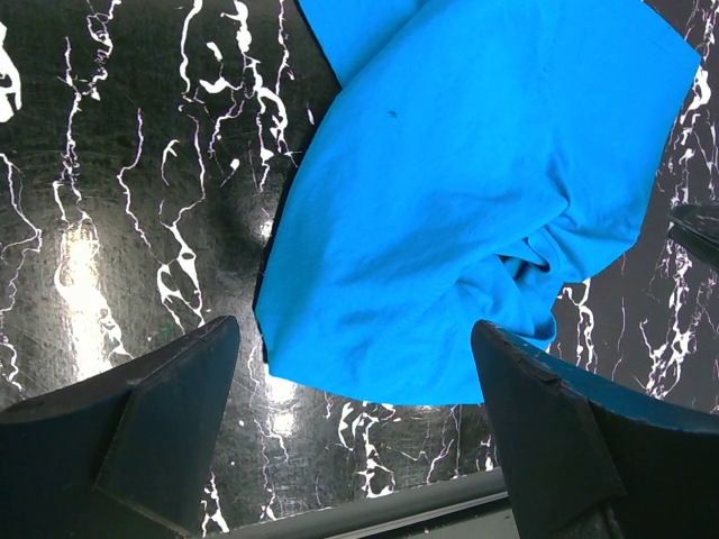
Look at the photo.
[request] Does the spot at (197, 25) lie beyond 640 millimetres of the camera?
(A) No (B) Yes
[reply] (A) No
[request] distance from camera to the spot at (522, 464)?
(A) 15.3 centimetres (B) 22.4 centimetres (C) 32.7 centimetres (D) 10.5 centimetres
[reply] (D) 10.5 centimetres
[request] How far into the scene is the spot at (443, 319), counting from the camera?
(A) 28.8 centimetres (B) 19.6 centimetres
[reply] (A) 28.8 centimetres
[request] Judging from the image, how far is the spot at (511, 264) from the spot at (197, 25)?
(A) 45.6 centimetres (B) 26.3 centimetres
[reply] (B) 26.3 centimetres
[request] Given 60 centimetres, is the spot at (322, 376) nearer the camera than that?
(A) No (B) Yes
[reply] (B) Yes
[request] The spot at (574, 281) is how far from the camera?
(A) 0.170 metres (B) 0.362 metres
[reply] (B) 0.362 metres
